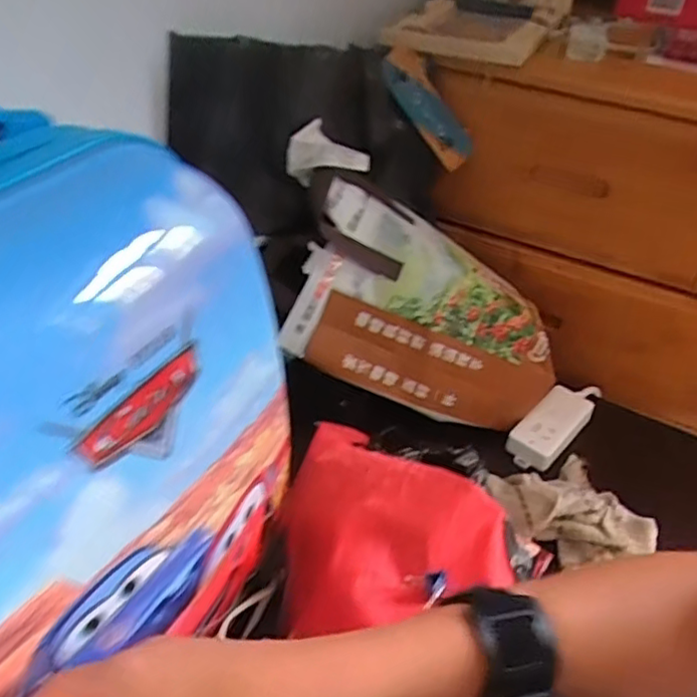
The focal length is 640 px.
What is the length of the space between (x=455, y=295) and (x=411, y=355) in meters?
0.09

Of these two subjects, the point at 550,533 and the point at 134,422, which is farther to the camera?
the point at 550,533

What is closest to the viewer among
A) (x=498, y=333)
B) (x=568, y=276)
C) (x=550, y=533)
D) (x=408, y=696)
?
(x=408, y=696)

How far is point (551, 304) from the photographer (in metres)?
0.93

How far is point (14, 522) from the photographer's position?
0.26 m

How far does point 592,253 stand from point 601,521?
1.248ft

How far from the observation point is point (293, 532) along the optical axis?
0.58 m

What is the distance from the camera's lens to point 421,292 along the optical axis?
0.74 m

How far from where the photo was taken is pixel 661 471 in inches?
31.18

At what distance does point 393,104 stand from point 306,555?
1.778 feet

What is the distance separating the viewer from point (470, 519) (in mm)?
523

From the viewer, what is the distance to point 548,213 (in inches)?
32.75

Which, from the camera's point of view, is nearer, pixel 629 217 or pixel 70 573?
pixel 70 573

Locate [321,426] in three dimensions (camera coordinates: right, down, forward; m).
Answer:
(-0.028, 0.081, 0.664)

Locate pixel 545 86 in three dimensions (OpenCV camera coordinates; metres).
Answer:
(0.245, -0.325, 0.797)

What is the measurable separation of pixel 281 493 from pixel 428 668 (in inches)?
10.96

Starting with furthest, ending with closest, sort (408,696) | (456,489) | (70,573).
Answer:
(456,489) → (70,573) → (408,696)

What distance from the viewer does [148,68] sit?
551 millimetres

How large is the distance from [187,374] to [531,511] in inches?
18.59

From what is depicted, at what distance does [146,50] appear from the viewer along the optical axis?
54.4 centimetres

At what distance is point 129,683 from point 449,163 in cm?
71.9

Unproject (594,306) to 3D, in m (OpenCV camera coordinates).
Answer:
(0.326, -0.055, 0.850)
